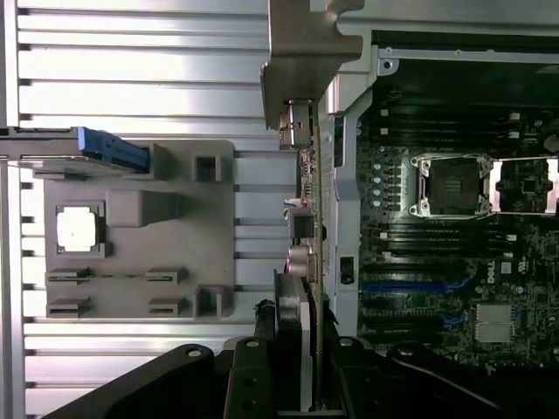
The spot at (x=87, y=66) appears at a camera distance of 40 cm.
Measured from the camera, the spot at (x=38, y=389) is 41 cm away.
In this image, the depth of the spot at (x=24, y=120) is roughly 40 cm.
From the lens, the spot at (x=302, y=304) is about 12 cm away.
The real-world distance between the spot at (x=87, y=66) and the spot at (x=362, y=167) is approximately 34 cm.
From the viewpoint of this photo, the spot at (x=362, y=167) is 39 cm away.
